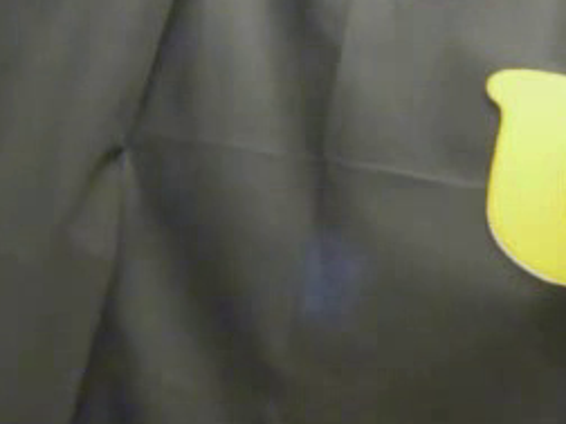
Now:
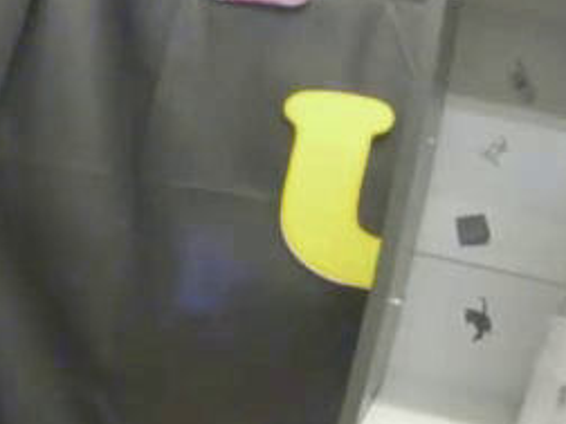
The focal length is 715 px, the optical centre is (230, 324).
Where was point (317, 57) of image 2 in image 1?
[515, 35]
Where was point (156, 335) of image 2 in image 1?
[338, 338]
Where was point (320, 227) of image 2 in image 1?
[532, 220]
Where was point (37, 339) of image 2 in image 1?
[196, 341]
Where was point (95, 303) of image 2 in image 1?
[267, 302]
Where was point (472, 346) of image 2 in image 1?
out of view
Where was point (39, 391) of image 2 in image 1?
[197, 400]
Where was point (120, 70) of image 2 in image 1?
[290, 43]
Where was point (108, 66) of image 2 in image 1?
[277, 38]
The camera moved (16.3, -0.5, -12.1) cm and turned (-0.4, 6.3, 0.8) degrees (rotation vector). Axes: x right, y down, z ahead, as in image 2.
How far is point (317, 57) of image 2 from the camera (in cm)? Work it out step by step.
Same point in image 1: (515, 35)
Lens distortion: too large to triangulate
Depth: about 104.2 cm
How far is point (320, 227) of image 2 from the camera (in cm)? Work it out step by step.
Same point in image 1: (532, 220)
Lens distortion: too large to triangulate
Depth: about 103.8 cm
